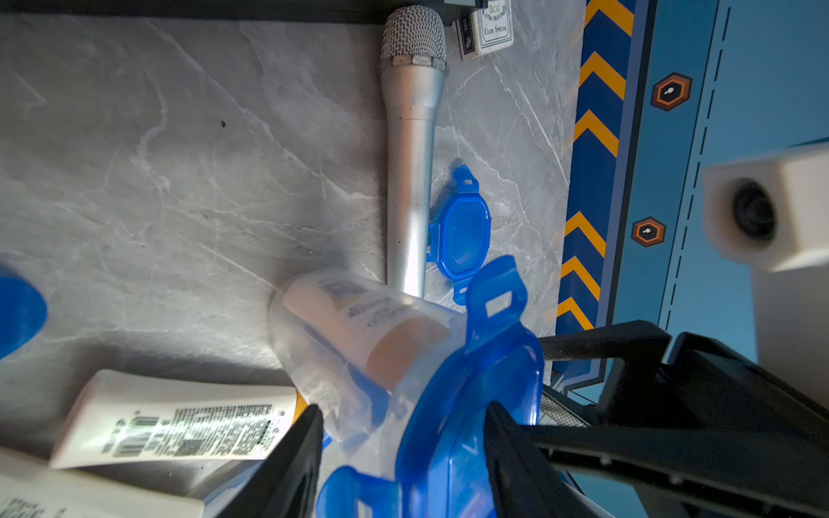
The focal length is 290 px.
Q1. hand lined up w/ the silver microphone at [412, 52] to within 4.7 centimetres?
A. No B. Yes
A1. A. No

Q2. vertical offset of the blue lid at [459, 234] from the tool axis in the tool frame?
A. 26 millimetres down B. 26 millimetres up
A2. A. 26 millimetres down

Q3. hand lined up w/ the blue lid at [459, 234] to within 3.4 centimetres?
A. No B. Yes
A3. A. No

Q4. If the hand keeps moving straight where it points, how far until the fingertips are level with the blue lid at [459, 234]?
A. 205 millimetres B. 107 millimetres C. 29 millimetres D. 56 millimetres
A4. A. 205 millimetres

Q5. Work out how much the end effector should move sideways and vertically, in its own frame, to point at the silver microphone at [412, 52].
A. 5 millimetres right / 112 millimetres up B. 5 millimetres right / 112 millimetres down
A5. A. 5 millimetres right / 112 millimetres up

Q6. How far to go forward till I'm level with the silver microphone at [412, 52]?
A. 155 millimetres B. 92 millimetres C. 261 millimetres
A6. A. 155 millimetres

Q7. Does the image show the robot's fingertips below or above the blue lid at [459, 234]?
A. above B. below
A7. B. below

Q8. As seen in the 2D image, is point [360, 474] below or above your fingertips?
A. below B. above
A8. A. below

